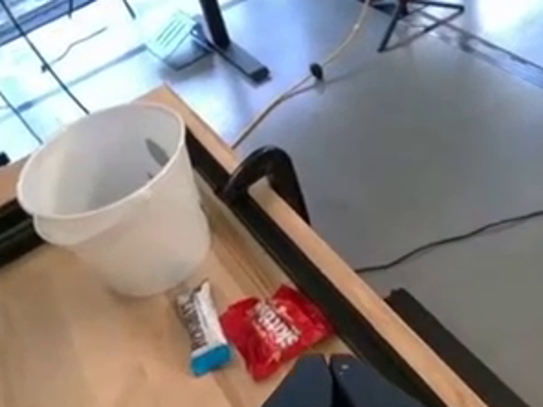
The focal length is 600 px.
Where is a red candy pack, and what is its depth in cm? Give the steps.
Position in the image: (272, 329)
Opposite edges: (239, 347), (309, 300)
Size in the image = sqrt((309 - 239)^2 + (347 - 300)^2) = 84 px
Physical size ≈ 6.5 cm
Distance = focal length * physical size / size in the image = 600 * 6.5 / 84 = 46.4 cm
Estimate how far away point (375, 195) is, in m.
1.831
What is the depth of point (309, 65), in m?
2.410
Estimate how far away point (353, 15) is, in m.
2.602
